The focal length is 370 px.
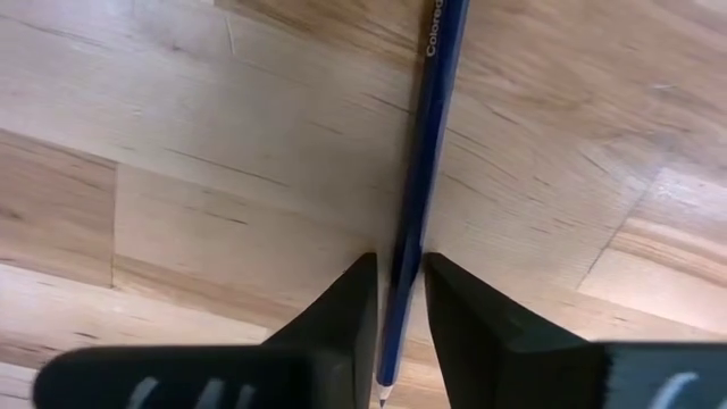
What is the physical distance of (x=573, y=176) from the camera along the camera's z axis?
0.099 metres

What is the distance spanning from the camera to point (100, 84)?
8.8cm

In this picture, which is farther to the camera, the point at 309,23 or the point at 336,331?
the point at 309,23

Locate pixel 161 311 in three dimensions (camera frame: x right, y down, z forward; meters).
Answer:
(-0.067, 0.034, 0.117)

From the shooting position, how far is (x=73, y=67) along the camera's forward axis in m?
0.086

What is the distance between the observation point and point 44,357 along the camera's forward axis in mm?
125

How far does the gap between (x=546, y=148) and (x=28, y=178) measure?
0.138 meters

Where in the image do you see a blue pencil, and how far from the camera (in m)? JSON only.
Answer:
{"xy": [419, 148], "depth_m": 0.093}

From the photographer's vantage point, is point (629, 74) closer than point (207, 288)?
Yes

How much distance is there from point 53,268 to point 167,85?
70mm

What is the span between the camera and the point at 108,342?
0.123m

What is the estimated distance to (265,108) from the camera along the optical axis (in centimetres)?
9.1

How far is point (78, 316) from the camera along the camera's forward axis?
0.386ft

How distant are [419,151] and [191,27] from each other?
60 mm

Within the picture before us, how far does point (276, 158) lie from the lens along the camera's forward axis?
96mm

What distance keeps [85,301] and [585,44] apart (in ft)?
0.522

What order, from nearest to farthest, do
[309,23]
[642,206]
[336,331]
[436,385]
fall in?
1. [336,331]
2. [309,23]
3. [642,206]
4. [436,385]

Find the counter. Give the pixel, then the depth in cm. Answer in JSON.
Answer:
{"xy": [205, 194], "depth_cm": 10.0}

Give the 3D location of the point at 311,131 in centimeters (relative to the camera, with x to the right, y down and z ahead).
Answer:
(-1.5, -1.9, 9.3)
